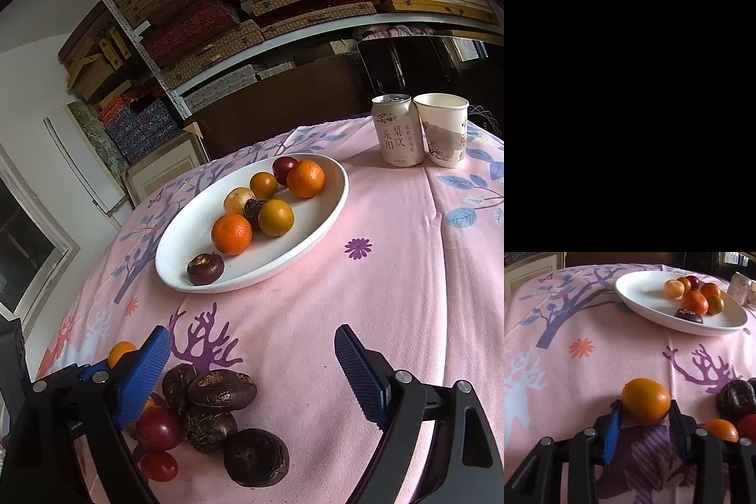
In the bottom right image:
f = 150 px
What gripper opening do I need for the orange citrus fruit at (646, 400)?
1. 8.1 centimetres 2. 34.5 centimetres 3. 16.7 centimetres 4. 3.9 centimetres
4
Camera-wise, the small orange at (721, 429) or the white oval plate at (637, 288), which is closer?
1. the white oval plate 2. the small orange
2
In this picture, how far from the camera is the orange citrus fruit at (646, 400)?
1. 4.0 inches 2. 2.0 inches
1
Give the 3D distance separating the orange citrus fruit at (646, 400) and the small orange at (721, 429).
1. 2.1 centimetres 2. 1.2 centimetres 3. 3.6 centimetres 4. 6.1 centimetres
4
